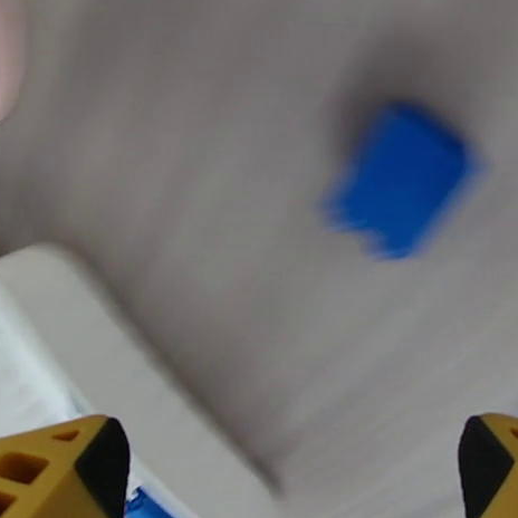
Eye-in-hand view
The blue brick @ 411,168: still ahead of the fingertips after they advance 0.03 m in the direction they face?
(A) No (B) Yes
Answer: (B)
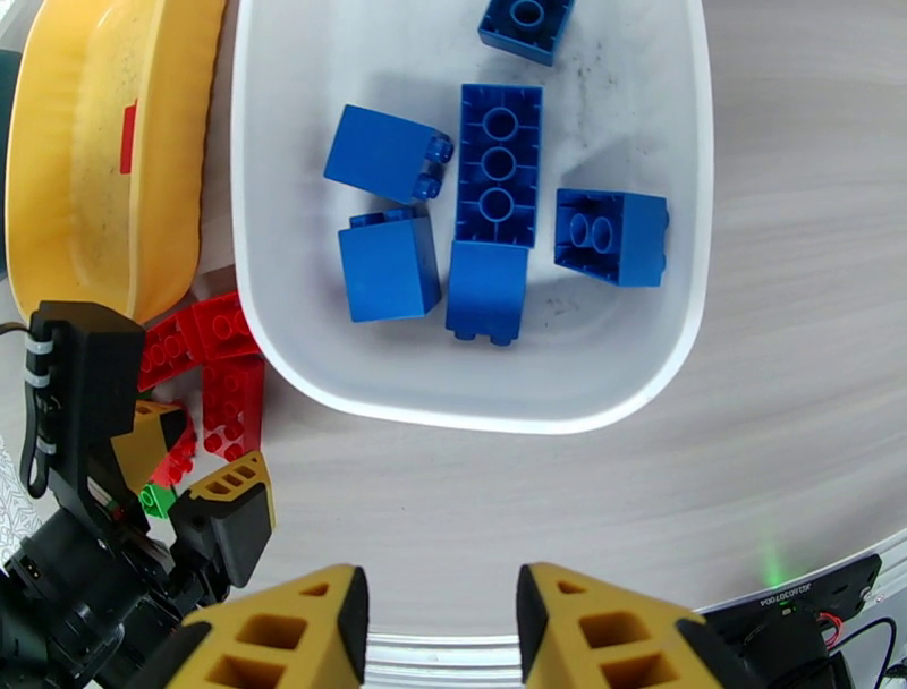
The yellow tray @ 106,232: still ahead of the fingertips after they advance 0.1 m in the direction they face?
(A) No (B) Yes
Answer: (B)
